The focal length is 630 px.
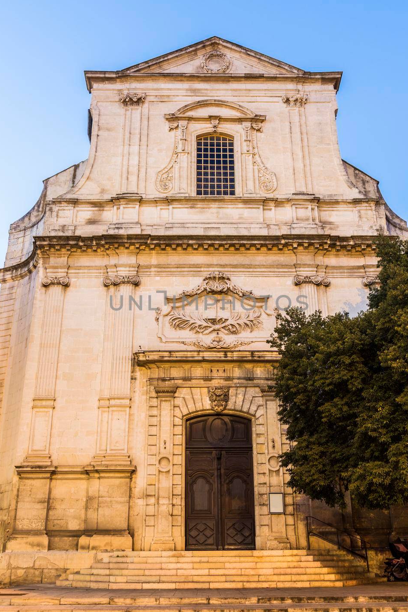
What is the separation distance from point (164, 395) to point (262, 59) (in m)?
12.4

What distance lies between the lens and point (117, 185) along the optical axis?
20.0 meters

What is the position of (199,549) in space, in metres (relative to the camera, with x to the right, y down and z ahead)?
(-0.11, 6.16, 16.07)

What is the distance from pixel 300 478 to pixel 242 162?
10.8 metres

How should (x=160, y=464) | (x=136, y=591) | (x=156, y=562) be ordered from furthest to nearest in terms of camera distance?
(x=160, y=464) > (x=156, y=562) > (x=136, y=591)

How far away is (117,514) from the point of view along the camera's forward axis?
1596 cm

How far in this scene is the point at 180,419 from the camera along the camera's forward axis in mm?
17093

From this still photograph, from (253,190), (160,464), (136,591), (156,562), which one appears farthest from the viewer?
(253,190)

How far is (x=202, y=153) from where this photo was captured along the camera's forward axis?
68.6 ft

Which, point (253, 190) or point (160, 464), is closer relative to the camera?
point (160, 464)

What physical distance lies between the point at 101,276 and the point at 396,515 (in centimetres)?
1040

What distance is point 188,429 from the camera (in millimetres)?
17313

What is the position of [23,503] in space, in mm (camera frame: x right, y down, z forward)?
(-4571, 4989, 16083)

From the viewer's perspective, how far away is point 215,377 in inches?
687

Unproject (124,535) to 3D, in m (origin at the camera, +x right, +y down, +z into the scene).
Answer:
(-1.95, 5.67, 15.70)

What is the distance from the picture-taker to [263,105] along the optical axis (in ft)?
70.4

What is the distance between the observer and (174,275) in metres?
18.7

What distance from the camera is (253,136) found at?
2093 cm

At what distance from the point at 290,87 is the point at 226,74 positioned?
2.24 metres

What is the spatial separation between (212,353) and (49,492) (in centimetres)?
557

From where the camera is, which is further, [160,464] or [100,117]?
[100,117]

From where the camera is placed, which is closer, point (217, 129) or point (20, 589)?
point (20, 589)

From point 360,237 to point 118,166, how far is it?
794cm
